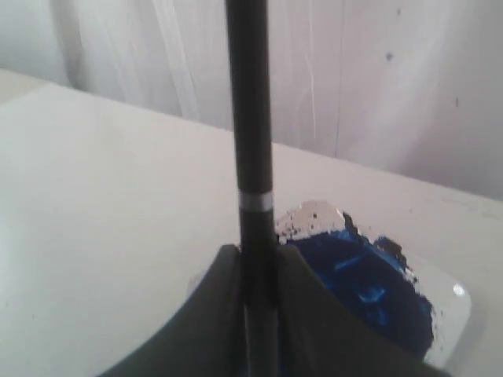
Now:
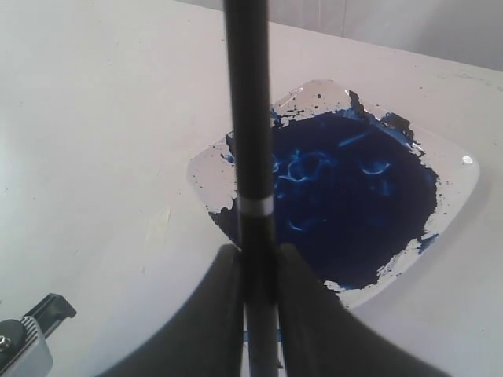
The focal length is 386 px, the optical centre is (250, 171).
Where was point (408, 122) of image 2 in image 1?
[400, 247]
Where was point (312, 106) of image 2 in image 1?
[308, 226]
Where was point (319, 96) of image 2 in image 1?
[315, 216]
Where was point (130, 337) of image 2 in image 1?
out of view
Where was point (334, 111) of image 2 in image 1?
[329, 232]
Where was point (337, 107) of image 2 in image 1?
[332, 228]
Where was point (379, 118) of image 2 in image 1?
[372, 242]
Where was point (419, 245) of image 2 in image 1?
out of view
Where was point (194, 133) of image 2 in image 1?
[195, 248]
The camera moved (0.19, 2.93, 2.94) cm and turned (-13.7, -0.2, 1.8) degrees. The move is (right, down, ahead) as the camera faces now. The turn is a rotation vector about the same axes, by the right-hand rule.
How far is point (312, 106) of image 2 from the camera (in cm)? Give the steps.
Match in image 1: (308, 226)
Lens distortion: small
With the camera's turn undone = (308, 226) rotated by (13.7, 0.2, -1.8) degrees = (309, 131)
Disparity in y = 131 - 106 = 25 px
Pixels from centre = 131 - 171 = -40 px
Depth = (focal length * move down - pixels from centre * move ahead) / disparity = (386 * 2.93 - (-40) * 2.94) / 25 = (1130.98 - (-117.6)) / 25 = 1248.58 / 25 = 49.9 cm
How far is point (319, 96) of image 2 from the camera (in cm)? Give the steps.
Match in image 1: (315, 216)
Lens distortion: small
With the camera's turn undone = (315, 216) rotated by (13.7, 0.2, -1.8) degrees = (316, 121)
Disparity in y = 121 - 96 = 25 px
Pixels from centre = 121 - 171 = -50 px
Depth = (focal length * move down - pixels from centre * move ahead) / disparity = (386 * 2.93 - (-50) * 2.94) / 25 = (1130.98 - (-147)) / 25 = 1277.98 / 25 = 51.1 cm
